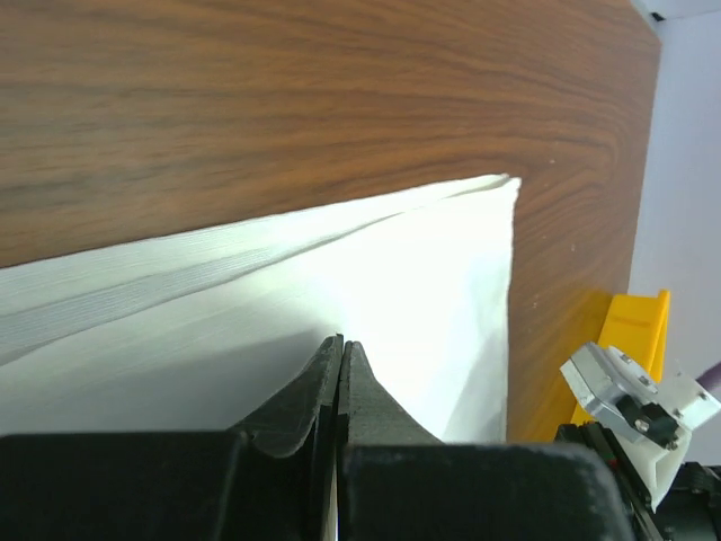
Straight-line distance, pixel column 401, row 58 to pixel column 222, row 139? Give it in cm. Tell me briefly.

About 9 cm.

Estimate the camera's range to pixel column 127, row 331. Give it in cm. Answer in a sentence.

The camera is 10 cm from pixel column 127, row 331.

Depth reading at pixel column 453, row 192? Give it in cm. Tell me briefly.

Maybe 21 cm.

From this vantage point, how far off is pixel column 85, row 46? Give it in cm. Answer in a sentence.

The camera is 9 cm from pixel column 85, row 46.

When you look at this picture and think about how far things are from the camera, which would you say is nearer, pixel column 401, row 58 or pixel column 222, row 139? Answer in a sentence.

It looks like pixel column 222, row 139 is nearer.

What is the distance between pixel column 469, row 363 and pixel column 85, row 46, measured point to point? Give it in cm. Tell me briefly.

Approximately 22 cm.

